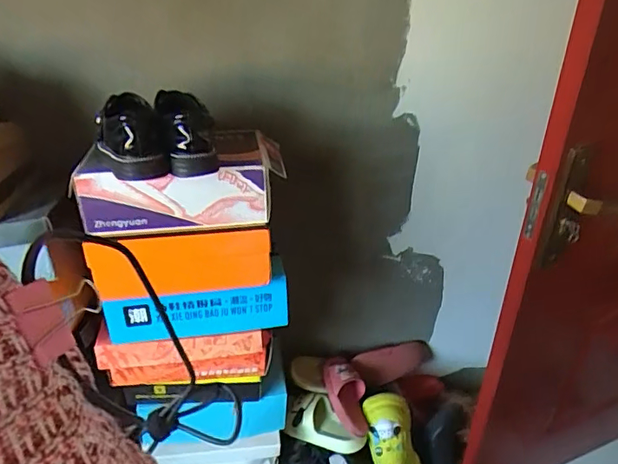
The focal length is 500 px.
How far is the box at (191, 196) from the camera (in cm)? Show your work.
Edges: (72, 192), (285, 172)
Physical span parallel to the image plane ≈ 37.2 cm
Span in pixels = √((285 - 72)² + (192 - 172)²) = 214 px
Distance from the camera = focal length × physical span / span in pixels = 500 × 37.2 / 214 = 86.9 cm
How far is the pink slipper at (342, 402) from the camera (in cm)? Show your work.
Edges: (337, 357), (358, 437)
Physical span parallel to the image plane ≈ 21.5 cm
Span in pixels = √((358 - 337)² + (437 - 357)²) = 83 px
Distance from the camera = focal length × physical span / span in pixels = 500 × 21.5 / 83 = 129.5 cm
